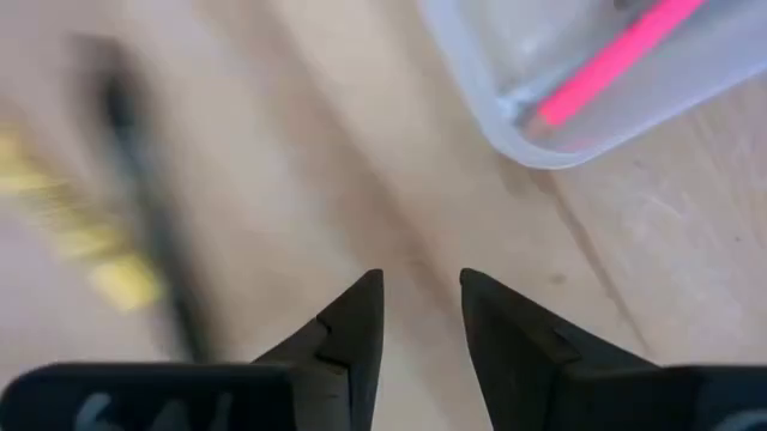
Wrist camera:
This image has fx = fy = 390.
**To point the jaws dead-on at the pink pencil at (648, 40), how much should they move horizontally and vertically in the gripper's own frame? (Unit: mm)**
It's 59 mm right and 64 mm up.

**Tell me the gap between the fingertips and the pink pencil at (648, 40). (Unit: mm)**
About 89 mm straight-line.

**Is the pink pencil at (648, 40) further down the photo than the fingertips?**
No.

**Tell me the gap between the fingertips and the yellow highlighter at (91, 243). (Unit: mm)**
About 106 mm straight-line.

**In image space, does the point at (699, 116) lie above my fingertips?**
Yes.

